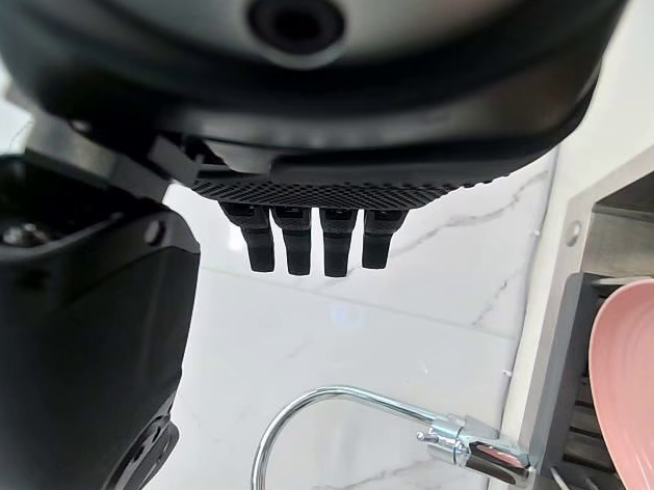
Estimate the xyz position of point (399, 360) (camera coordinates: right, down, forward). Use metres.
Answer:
(0.120, 0.193, 0.511)

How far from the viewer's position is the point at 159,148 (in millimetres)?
55

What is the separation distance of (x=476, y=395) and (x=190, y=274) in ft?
1.762

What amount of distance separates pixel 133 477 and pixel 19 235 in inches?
2.58

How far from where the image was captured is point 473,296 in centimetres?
49.7

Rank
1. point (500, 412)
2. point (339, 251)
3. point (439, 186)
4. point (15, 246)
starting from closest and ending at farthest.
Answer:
point (15, 246)
point (439, 186)
point (339, 251)
point (500, 412)

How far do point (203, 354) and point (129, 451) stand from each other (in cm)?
56.5

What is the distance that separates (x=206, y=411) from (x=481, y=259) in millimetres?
553

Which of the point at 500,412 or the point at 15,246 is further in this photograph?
the point at 500,412

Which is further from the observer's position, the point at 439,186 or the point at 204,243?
the point at 204,243

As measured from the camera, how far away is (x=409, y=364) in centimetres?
50.8

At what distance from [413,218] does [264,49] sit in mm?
508

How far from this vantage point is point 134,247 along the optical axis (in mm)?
57

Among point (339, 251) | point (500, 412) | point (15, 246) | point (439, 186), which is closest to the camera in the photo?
point (15, 246)

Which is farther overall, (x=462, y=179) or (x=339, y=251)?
(x=339, y=251)

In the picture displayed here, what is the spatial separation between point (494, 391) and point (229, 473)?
18.75 inches

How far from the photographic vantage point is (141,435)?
6.9 centimetres

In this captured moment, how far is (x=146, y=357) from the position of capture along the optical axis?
0.065 m

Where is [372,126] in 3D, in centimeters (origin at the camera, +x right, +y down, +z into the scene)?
(0.8, -2.0, 5.3)

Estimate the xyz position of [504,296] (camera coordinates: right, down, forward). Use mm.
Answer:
(275, 81, 485)

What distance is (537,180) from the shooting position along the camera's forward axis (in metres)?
0.483

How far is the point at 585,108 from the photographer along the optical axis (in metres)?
0.053

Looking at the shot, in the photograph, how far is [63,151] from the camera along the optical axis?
4.9 cm
